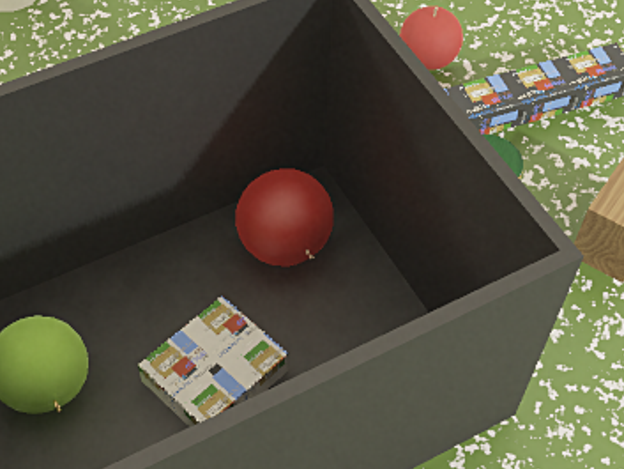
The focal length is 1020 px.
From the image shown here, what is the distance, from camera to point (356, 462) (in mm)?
699

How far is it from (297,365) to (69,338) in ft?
0.60

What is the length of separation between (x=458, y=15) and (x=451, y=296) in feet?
1.27

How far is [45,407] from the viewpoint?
759 mm

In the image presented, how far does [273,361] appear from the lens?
0.79 m

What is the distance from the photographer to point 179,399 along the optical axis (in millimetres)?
766

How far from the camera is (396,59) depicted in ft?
2.39

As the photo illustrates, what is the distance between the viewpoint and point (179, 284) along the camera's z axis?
86.4cm

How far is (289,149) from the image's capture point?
2.947ft

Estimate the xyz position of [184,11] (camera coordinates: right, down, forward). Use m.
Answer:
(-0.130, -0.228, 1.062)

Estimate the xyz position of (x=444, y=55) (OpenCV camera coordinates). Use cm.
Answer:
(12.6, -17.0, 98.7)

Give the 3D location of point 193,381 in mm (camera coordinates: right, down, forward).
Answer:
(-90, 112, 775)

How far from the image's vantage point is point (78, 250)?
2.801 ft

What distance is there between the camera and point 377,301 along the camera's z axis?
85.8 cm

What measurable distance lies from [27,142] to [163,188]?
5.66 inches
